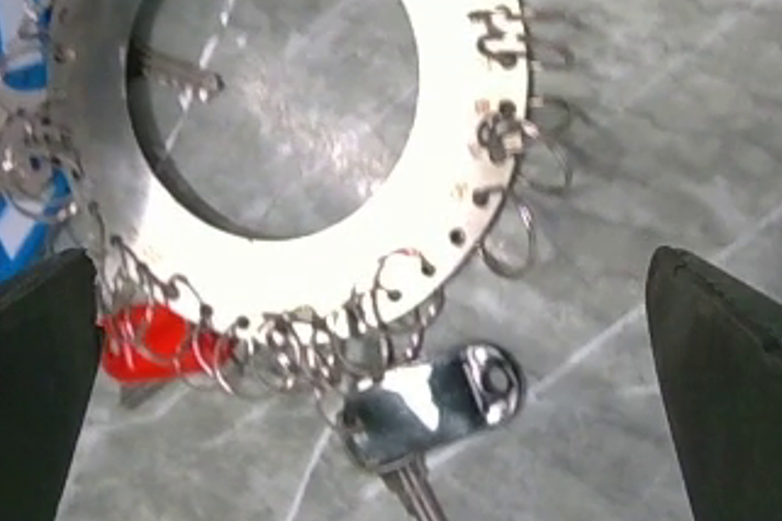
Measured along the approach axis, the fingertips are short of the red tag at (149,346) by 0.051 meters.
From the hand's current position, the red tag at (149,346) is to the left.
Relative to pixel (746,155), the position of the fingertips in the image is lower.
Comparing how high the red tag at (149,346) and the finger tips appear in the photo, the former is lower.
